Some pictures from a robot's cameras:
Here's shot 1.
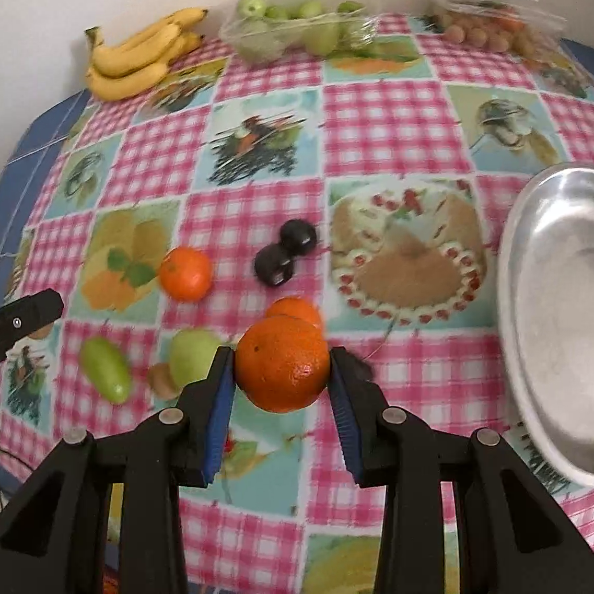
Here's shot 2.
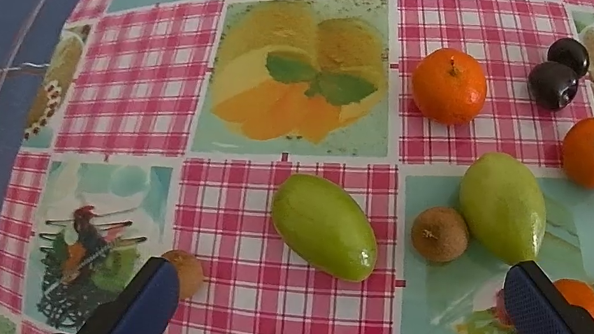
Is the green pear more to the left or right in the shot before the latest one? left
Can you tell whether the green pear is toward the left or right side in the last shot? right
